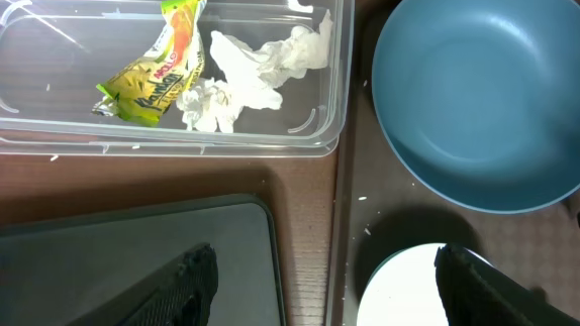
[request] What's the straight-line gap from fingertip to the yellow-green wrapper?
[A] 33 cm [B] 23 cm
[reply] [B] 23 cm
[request] For this frame, decide whether the end effector is aligned with the crumpled white tissue to within 3.1 cm.
[A] Yes [B] No
[reply] [B] No
[request] how much further forward from the jaw tips to the crumpled white tissue
[A] 28 cm [B] 18 cm
[reply] [B] 18 cm
